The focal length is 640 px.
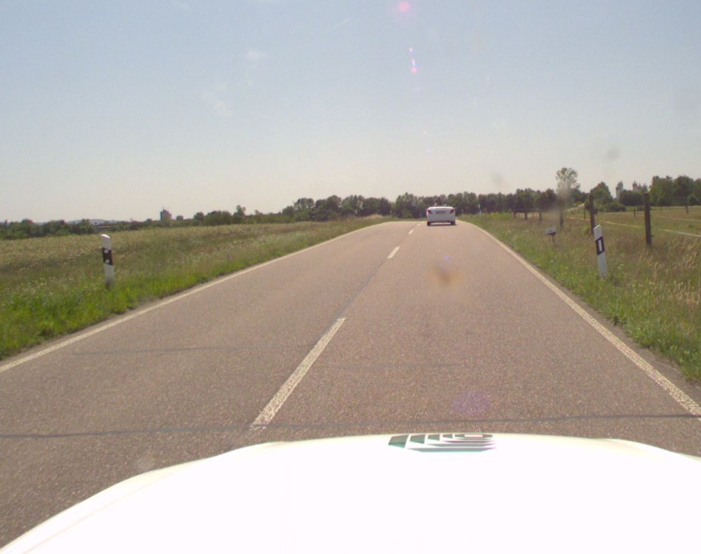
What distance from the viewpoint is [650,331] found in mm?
6213

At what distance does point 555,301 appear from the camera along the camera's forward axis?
28.3ft

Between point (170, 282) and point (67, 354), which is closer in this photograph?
point (67, 354)

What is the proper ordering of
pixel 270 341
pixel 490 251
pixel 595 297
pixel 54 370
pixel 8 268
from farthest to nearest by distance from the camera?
pixel 8 268 > pixel 490 251 > pixel 595 297 > pixel 270 341 > pixel 54 370

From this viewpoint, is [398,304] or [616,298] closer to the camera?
[616,298]

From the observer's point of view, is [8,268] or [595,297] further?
[8,268]

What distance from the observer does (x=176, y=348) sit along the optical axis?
7.09 meters

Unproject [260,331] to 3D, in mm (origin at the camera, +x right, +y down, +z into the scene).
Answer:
(-988, 588, 7615)

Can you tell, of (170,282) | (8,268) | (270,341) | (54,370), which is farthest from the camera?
(8,268)

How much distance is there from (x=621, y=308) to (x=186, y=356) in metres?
4.81

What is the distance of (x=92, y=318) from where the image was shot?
8.99 metres

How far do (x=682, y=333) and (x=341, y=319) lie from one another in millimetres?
3918

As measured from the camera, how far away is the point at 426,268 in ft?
43.1

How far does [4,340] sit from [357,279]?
584 cm

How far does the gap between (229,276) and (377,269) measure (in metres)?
3.00

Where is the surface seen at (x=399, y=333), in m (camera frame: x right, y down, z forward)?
(0.56, 0.59, 7.06)

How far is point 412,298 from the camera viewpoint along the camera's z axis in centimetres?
935

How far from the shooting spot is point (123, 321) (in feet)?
29.0

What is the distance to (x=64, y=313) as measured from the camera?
345 inches

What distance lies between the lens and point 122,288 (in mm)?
10474

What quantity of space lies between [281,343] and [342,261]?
27.9ft

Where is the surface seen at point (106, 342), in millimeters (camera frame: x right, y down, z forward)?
(-2679, 681, 7707)

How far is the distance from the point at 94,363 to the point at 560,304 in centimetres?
557
